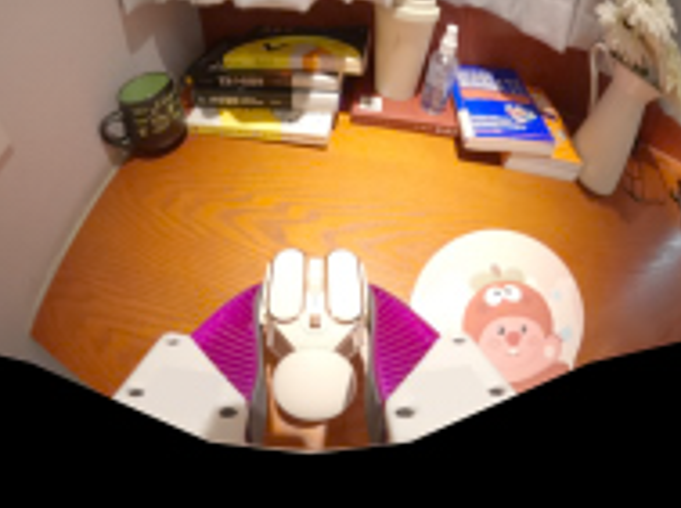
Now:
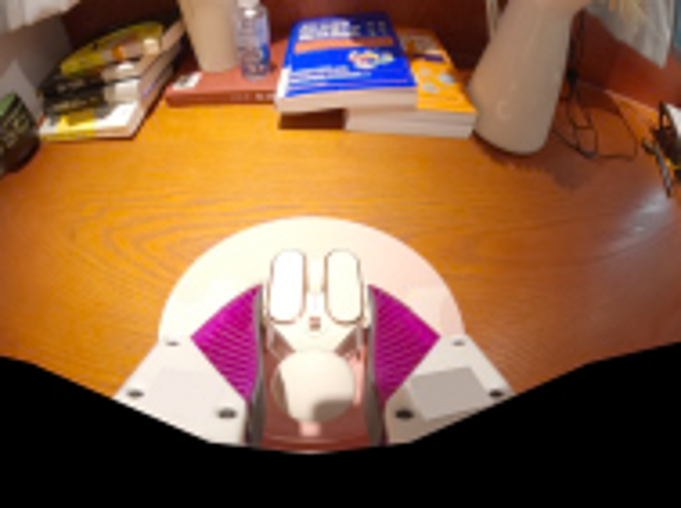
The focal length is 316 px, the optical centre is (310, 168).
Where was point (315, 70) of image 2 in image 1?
[488, 117]
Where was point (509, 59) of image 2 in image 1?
[606, 129]
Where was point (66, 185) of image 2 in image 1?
[251, 184]
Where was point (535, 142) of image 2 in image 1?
[609, 187]
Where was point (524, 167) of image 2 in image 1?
[601, 205]
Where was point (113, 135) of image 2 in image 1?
[305, 141]
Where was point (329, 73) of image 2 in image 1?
[500, 122]
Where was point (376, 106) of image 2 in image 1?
[530, 152]
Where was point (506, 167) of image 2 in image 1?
[590, 204]
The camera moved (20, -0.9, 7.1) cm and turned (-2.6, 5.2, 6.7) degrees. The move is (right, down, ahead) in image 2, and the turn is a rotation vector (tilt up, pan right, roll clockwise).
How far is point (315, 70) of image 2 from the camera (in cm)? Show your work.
Match in image 1: (488, 117)
Lens distortion: too large to triangulate
Estimated depth ≈ 34.4 cm
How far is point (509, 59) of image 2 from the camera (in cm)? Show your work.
Match in image 1: (606, 129)
Lens distortion: too large to triangulate
Estimated depth ≈ 26.8 cm
